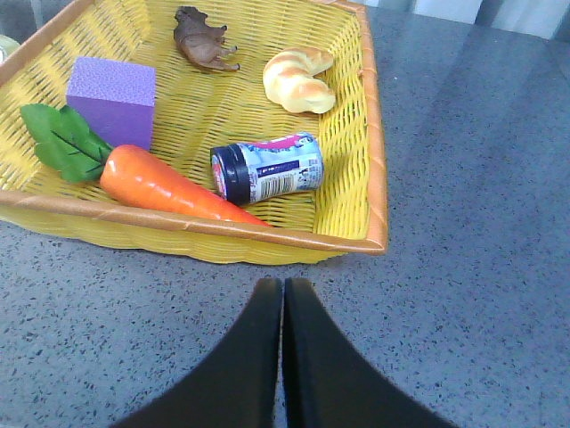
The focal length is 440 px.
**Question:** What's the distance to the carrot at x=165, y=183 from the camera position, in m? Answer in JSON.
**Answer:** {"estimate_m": 0.310}

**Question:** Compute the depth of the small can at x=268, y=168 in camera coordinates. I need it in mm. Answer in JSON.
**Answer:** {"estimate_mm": 325}

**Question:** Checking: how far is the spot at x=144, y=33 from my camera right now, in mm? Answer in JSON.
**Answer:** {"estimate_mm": 511}

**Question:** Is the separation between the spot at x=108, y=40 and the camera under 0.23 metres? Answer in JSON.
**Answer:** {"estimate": false}

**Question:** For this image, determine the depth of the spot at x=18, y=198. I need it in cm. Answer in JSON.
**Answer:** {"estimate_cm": 23.5}

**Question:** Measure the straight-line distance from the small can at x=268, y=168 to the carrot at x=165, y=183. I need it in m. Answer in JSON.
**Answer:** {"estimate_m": 0.075}

